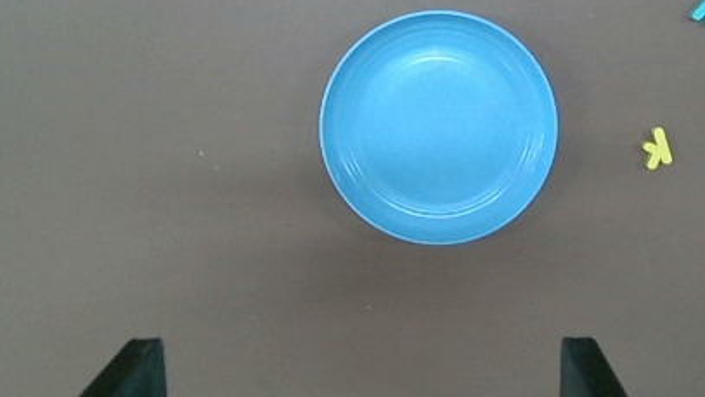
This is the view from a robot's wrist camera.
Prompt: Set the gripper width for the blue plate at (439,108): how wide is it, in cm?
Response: 19.5

